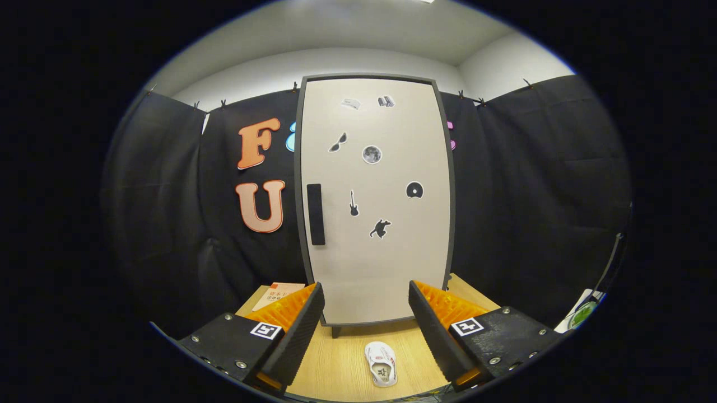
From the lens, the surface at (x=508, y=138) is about 0.77 metres away.
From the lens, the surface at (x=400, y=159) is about 0.38 metres away.
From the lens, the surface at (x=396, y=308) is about 0.42 metres away.
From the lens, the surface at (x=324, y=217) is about 0.38 metres away.
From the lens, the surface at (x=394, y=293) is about 0.41 metres away.
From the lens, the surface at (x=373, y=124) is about 0.37 metres away.
